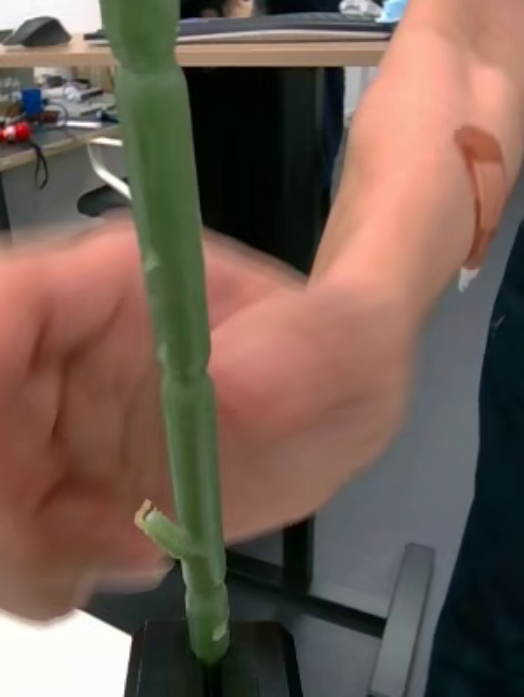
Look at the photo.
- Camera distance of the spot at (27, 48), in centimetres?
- 92.4 centimetres
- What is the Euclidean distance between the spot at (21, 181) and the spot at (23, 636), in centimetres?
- 257.7 centimetres
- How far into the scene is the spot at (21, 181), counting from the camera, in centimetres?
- 274.9 centimetres
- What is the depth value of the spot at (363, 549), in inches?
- 60.8 inches
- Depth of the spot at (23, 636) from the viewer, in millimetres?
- 481 millimetres
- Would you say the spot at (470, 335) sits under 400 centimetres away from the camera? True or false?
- true
